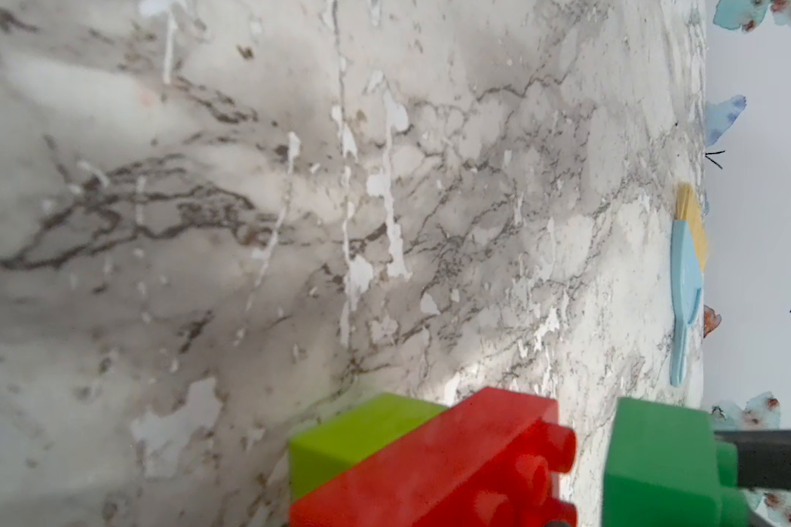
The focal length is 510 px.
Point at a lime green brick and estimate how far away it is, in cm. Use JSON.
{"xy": [328, 448], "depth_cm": 8.7}
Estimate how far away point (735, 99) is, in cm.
62.3
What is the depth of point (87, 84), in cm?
6.9
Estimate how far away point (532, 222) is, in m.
0.182
